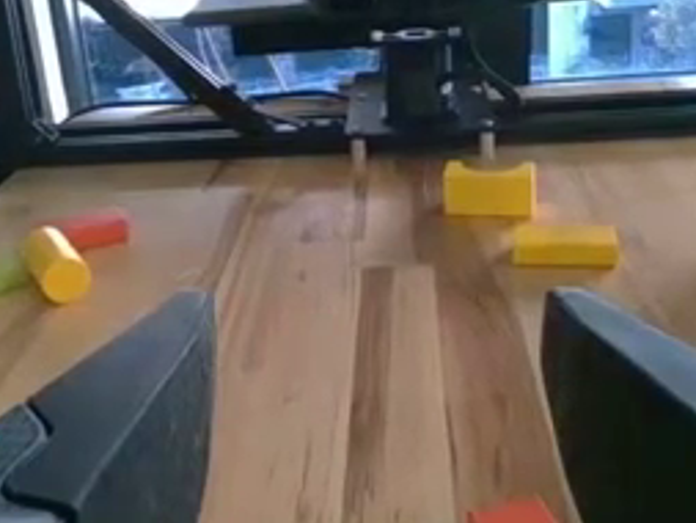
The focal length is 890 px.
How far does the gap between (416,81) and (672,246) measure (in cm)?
27.1

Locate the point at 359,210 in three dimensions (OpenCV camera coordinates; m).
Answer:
(0.007, -0.037, 0.644)

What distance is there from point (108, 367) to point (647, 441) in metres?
0.050

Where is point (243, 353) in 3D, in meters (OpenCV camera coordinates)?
(-0.055, 0.047, 0.476)

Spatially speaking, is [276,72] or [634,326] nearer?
[634,326]

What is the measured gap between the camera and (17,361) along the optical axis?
47.6 cm

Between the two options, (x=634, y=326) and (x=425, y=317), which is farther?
(x=425, y=317)

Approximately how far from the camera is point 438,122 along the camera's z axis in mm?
742

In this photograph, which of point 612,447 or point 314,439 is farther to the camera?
point 314,439

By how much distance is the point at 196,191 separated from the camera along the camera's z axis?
2.273 ft

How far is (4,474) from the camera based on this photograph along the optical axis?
0.064m

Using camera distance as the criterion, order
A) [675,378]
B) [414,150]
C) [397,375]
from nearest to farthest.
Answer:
[675,378], [397,375], [414,150]

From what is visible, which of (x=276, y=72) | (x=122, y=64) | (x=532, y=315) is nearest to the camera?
(x=532, y=315)

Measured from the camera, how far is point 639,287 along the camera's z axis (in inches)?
20.17

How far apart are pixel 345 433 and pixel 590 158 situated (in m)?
0.390

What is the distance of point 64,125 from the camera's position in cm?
78.4

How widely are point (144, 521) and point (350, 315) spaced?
0.431 meters

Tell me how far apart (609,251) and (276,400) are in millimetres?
226

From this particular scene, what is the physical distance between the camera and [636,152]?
0.714 m

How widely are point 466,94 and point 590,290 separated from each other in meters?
0.317

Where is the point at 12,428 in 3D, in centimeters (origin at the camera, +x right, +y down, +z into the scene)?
(-2.7, 1.3, 7.1)

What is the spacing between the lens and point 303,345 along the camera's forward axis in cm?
48.2

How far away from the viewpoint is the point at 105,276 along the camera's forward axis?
0.565 meters
